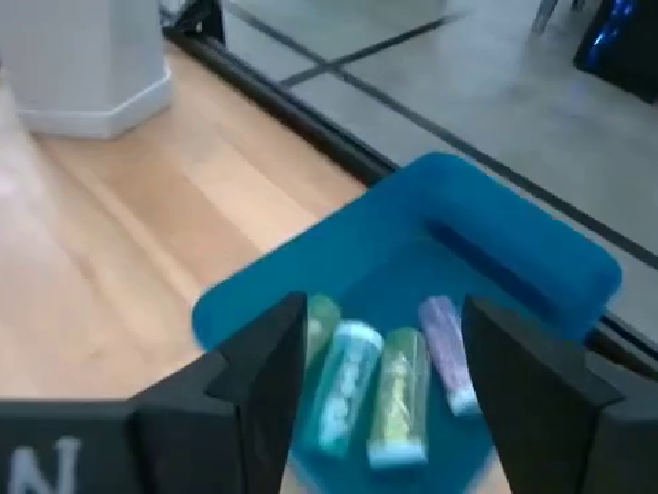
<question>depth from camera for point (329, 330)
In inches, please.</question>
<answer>9.3 inches</answer>
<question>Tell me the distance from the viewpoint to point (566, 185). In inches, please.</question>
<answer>67.0 inches</answer>
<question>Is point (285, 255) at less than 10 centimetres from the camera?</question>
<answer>no</answer>
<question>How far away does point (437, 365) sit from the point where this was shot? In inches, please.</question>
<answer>9.3 inches</answer>
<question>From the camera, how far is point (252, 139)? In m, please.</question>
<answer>0.382 metres</answer>
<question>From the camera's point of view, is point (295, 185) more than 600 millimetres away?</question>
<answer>no</answer>
